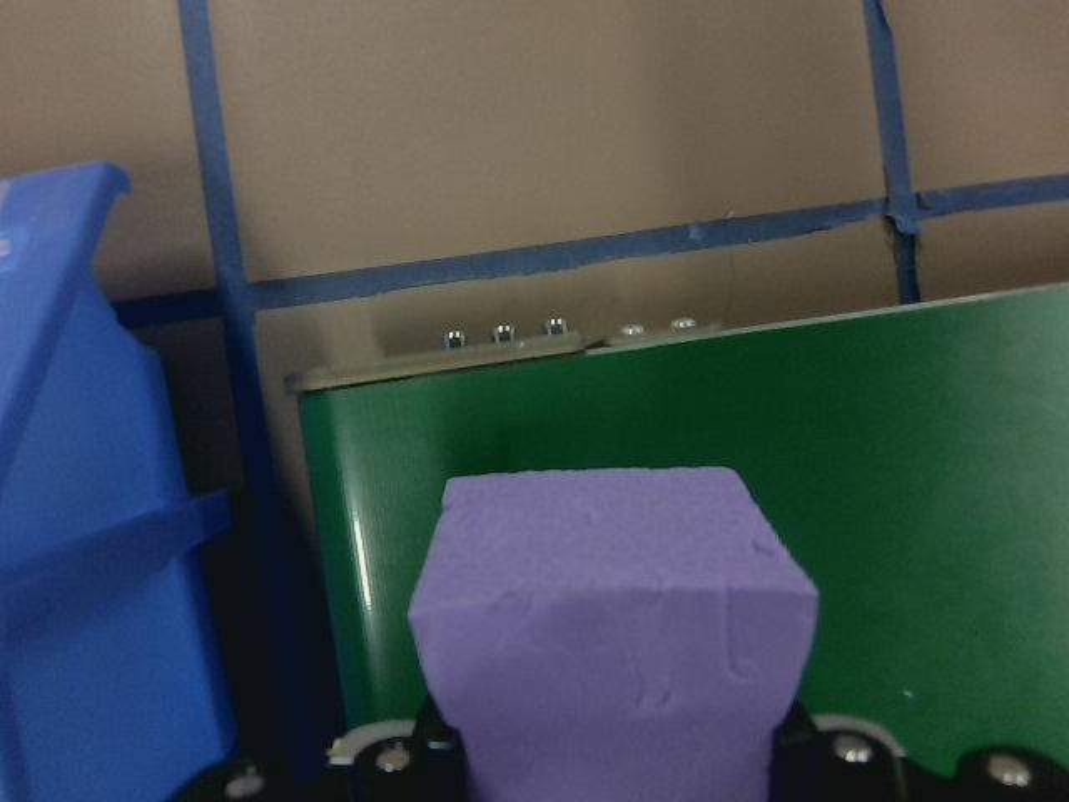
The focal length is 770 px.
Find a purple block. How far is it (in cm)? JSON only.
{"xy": [613, 619], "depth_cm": 11.5}
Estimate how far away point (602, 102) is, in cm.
26.3
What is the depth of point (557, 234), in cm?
26.2
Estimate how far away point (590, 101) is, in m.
0.262
